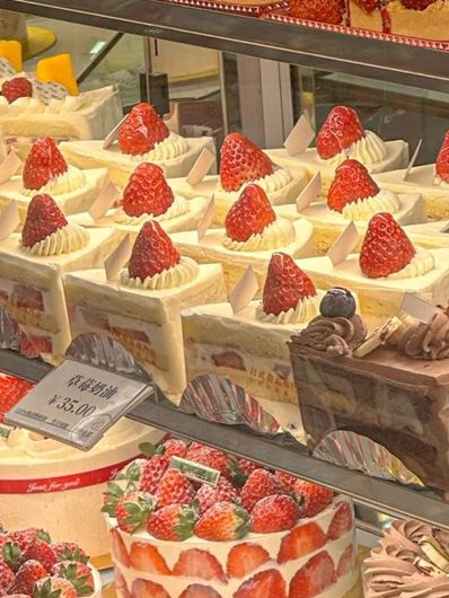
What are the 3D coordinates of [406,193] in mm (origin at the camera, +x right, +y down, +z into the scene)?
(249, -145, 2389)

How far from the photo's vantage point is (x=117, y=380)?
2247 mm

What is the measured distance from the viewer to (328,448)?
2065 millimetres

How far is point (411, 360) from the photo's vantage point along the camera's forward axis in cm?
197

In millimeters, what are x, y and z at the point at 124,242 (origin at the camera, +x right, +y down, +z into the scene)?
(-135, -77, 2354)

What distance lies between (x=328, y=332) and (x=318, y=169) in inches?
21.2

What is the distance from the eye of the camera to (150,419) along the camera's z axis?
86.6 inches

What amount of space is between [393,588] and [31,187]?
812 mm

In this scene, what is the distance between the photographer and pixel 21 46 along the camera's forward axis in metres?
3.26

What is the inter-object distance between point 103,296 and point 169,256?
11 cm

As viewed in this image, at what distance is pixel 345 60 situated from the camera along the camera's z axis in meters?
1.84

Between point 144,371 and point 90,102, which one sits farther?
point 90,102

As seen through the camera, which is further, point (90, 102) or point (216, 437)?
point (90, 102)

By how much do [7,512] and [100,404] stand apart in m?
0.99

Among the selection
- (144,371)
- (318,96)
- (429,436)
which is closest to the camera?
(429,436)

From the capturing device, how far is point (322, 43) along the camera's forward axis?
1.88 meters

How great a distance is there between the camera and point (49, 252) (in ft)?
8.03

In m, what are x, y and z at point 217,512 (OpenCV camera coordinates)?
(-0.01, 0.34, 2.79)

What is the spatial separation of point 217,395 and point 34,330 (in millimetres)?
357

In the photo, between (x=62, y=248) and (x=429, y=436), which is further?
(x=62, y=248)

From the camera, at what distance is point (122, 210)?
2.53m

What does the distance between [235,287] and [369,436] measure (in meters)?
0.31

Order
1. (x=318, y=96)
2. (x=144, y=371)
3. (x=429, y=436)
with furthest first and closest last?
(x=318, y=96), (x=144, y=371), (x=429, y=436)
